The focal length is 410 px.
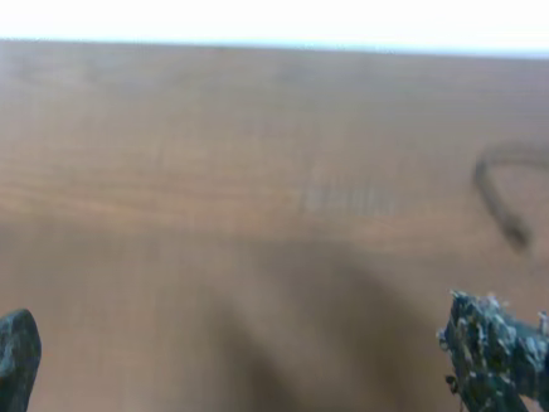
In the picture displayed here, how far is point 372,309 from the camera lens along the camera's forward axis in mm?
257

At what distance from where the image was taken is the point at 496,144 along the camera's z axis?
376mm

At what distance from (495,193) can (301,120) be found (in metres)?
0.166

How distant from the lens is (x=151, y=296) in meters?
0.247

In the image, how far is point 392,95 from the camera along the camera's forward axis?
416 mm

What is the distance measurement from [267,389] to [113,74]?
33.7 cm

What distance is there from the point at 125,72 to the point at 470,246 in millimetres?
351

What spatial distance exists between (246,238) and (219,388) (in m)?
0.100

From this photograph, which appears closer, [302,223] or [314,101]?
[302,223]

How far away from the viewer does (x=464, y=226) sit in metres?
0.309

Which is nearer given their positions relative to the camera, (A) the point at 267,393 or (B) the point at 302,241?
(A) the point at 267,393

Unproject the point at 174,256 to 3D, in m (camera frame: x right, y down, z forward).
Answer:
(-0.067, 0.034, 0.268)

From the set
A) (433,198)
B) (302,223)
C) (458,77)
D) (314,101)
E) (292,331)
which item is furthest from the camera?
(458,77)

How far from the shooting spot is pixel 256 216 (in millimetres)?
298

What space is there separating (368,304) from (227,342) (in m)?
0.090

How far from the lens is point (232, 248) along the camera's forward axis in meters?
0.276

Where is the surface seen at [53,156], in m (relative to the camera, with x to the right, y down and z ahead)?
(-0.183, -0.041, 0.318)

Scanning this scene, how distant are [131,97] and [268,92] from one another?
134mm

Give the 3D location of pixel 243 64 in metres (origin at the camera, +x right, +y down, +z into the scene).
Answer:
(-0.034, -0.151, 0.432)

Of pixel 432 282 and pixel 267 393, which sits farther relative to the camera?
pixel 432 282

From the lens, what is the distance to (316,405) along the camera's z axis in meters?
0.217

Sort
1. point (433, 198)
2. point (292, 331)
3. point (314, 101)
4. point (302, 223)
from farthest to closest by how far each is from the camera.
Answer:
point (314, 101) > point (433, 198) > point (302, 223) > point (292, 331)

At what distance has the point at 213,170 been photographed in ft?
1.065
